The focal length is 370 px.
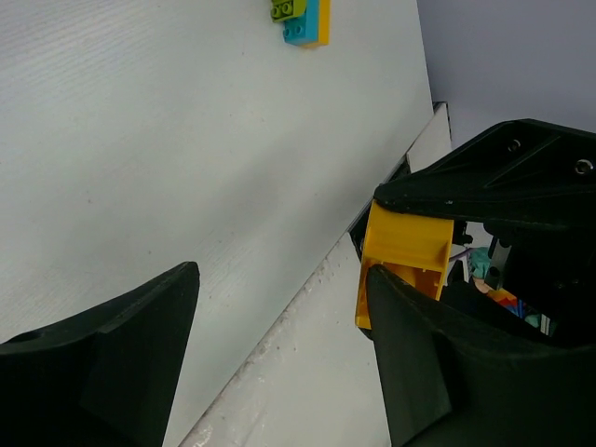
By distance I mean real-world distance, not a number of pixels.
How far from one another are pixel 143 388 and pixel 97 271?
0.763 feet

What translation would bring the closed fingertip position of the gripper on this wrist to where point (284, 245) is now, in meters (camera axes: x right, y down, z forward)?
(-0.007, 0.003, 0.306)

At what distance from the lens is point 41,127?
0.25m

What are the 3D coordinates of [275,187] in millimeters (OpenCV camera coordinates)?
(-23, -49, 427)

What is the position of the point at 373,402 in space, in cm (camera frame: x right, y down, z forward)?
(16.1, 35.3, 73.5)

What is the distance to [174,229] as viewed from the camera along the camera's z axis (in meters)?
0.34

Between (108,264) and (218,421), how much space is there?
239mm

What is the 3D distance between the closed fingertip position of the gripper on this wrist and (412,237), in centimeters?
5.3

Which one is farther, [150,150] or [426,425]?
[150,150]

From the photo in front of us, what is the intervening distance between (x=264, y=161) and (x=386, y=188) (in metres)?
0.28

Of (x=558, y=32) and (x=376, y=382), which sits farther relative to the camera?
(x=376, y=382)

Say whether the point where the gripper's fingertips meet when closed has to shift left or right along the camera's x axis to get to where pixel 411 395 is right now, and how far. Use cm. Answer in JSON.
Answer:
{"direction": "right", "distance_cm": 3.6}

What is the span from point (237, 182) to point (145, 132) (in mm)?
109

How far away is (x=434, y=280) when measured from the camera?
141 millimetres

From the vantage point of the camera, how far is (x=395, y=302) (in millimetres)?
107

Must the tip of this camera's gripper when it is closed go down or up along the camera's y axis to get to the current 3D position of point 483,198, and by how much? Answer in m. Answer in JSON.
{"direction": "up", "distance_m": 0.028}

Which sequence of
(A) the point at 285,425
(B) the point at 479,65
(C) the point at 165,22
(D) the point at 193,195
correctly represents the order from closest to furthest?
(C) the point at 165,22 → (D) the point at 193,195 → (A) the point at 285,425 → (B) the point at 479,65

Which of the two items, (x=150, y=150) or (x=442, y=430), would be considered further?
(x=150, y=150)

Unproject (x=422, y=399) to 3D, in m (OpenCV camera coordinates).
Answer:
(0.030, 0.040, 0.085)

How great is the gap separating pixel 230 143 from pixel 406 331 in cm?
31.1

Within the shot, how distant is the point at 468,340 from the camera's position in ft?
0.24

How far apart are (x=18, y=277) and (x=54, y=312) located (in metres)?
0.04

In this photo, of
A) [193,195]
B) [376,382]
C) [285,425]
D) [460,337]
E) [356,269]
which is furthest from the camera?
[376,382]

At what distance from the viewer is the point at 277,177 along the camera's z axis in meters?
0.43

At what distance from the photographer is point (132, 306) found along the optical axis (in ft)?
0.31

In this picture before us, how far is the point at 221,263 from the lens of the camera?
387 millimetres

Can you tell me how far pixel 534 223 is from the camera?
0.13m
